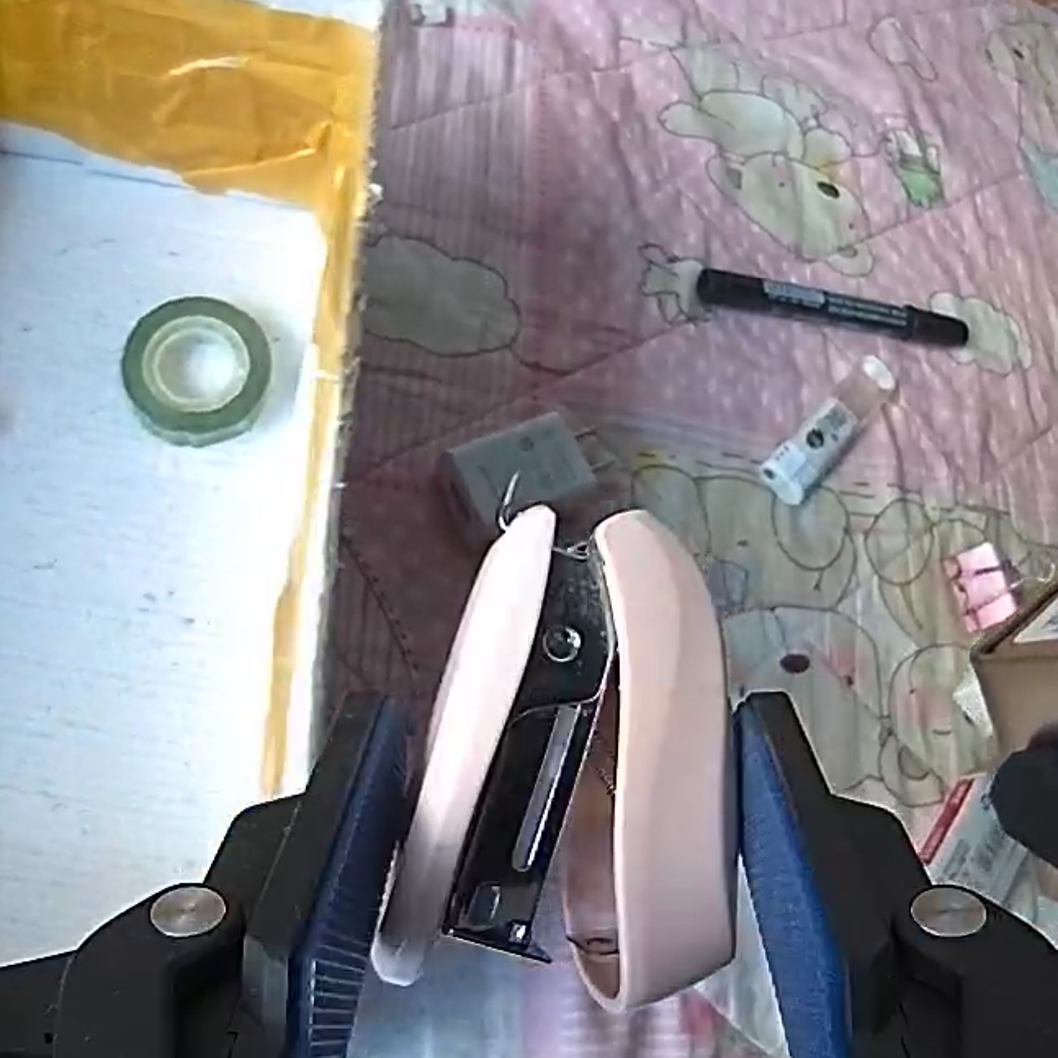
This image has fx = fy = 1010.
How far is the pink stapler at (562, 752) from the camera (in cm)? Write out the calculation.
Real span: about 3.3 cm
Edge pixels: (427, 736), (727, 772)
Span in the image = sqrt((727 - 427)^2 + (772 - 736)^2) = 302 px
Distance = focal length * real span / span in the image = 1010 * 3.3 / 302 = 11.0 cm
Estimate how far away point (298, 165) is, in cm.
31.6
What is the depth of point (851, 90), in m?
0.48
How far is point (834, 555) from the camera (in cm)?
36.2
